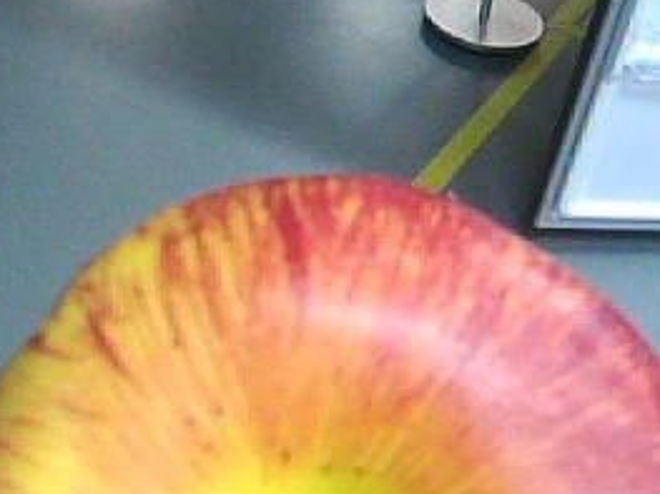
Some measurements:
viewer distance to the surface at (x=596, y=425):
10 cm.
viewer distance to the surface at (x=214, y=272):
11 cm.
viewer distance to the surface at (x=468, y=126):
243 cm.
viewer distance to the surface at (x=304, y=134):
233 cm.
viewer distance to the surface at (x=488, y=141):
239 cm.
